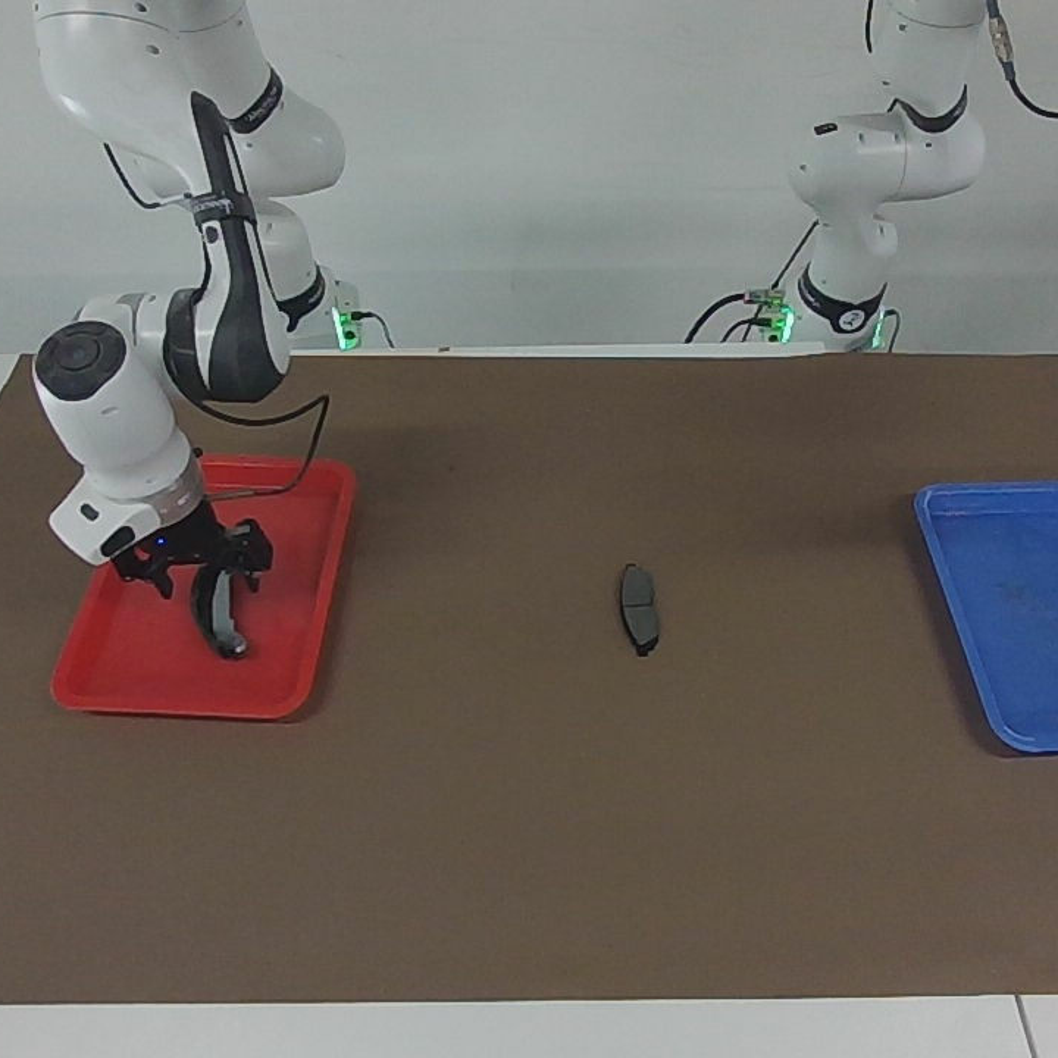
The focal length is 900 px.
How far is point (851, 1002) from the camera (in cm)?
78.5
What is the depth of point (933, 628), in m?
1.002
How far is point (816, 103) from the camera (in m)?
1.621
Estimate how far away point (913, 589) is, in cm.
103.1
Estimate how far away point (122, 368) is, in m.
0.692
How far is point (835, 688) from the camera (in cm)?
96.0
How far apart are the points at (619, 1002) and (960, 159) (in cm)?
103.3
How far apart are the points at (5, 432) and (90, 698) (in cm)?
43.8
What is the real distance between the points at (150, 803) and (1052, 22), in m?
1.776
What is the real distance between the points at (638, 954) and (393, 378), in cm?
77.7
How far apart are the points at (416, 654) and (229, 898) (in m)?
0.291
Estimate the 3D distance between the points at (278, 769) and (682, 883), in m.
0.410
